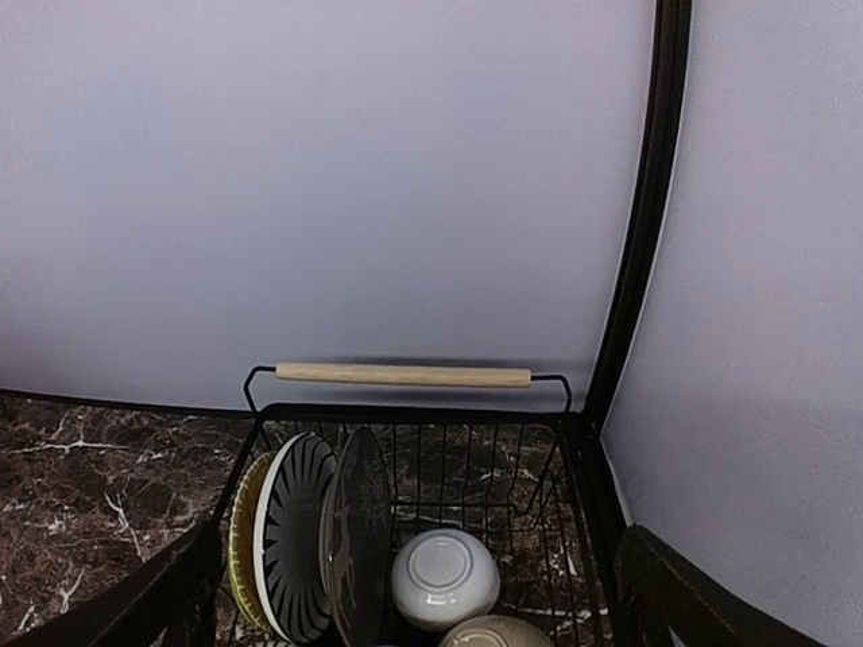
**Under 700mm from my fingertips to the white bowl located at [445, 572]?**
Yes.

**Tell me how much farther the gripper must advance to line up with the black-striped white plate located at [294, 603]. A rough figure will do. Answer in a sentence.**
To be level with the black-striped white plate located at [294, 603], the gripper must still advance 143mm.

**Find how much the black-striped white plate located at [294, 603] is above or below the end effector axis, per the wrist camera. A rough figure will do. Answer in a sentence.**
In the wrist camera image, the vertical offset of the black-striped white plate located at [294, 603] from the gripper's pointing line is 282mm down.

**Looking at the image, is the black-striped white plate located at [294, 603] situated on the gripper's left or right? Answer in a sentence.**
To bring the tool in line with the black-striped white plate located at [294, 603], nudge it left.

